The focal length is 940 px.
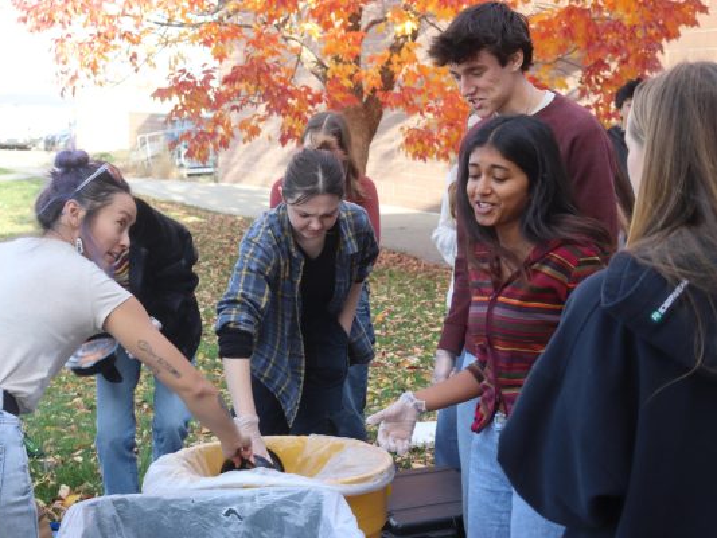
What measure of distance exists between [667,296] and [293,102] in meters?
6.61

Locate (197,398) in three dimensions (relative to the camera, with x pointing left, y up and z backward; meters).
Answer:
(0.42, -0.34, -2.44)

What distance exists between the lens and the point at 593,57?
20.9 ft

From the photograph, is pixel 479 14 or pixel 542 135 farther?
pixel 479 14

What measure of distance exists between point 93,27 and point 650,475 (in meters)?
7.63

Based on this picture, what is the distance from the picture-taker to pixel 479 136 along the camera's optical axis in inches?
96.7

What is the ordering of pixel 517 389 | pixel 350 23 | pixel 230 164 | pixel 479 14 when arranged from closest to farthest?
pixel 517 389
pixel 479 14
pixel 350 23
pixel 230 164

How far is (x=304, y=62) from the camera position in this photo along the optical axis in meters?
8.53

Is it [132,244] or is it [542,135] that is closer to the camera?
[542,135]

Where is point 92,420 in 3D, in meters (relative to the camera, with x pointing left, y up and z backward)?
(1.60, -0.91, -5.66)

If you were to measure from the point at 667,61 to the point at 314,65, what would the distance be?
3713mm

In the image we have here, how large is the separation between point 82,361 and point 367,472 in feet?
3.80

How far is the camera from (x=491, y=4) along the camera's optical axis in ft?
9.70

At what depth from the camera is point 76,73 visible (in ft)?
27.1

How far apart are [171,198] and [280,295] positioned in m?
14.0

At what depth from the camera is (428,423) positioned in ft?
16.8

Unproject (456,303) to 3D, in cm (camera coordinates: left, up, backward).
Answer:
(-30, -11, -289)

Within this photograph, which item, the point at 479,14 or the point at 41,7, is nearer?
the point at 479,14

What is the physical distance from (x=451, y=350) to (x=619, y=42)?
164 inches

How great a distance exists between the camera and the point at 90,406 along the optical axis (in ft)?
19.7

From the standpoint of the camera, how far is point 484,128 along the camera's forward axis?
8.11ft

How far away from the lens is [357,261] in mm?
3387

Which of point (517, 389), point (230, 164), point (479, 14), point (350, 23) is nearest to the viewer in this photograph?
point (517, 389)
